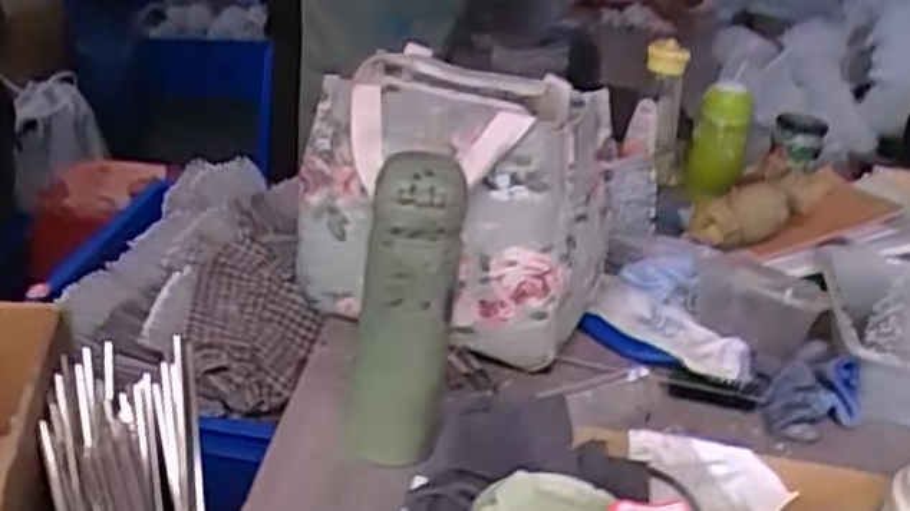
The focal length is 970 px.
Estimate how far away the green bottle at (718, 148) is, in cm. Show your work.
Edge pixels: (729, 80), (708, 197)
Physical span ≈ 15.5 cm
Span in pixels = √((729 − 708)² + (197 − 80)²) = 119 px
Depth = focal length × physical span ÷ span in pixels = 970 × 15.5 ÷ 119 = 126.3 cm
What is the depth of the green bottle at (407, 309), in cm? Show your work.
Edge pixels: (425, 151), (387, 466)
Physical span ≈ 21.8 cm
Span in pixels = √((425 − 387)² + (466 − 151)²) = 317 px
Depth = focal length × physical span ÷ span in pixels = 970 × 21.8 ÷ 317 = 66.7 cm
